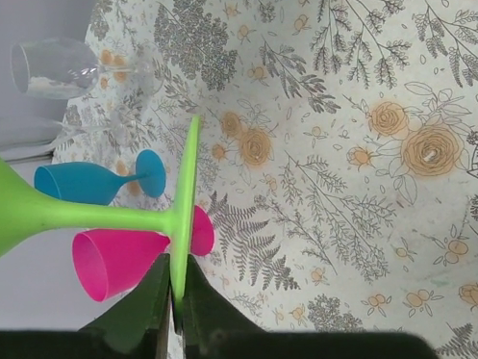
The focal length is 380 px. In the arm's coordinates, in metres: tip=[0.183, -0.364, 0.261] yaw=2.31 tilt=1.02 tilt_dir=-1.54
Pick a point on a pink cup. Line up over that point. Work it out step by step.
Pink cup: pixel (112, 259)
Where the gripper would land: (417, 183)
Gap right in the picture ≈ -0.230 m
Gap up in the picture ≈ -0.101 m
Picture right, in the arm's axes = (cos(yaw), sin(yaw)) = (cos(2.31), sin(2.31)) = (-0.674, 0.739)
Picture up, in the arm's axes = (-sin(yaw), cos(yaw)) = (-0.739, -0.674)
Move = gap right × picture right + gap up × picture up = -0.230 × (-0.674, 0.739) + (-0.101) × (-0.739, -0.674) = (0.230, -0.102) m
Target = tip + move = (0.183, -0.364) + (0.230, -0.102) = (0.413, -0.466) m
Distance to move = √(0.230² + (-0.102)²) = 0.252 m
Lined up already (within 0.02 m)? 0.252 ≥ 0.02, so no
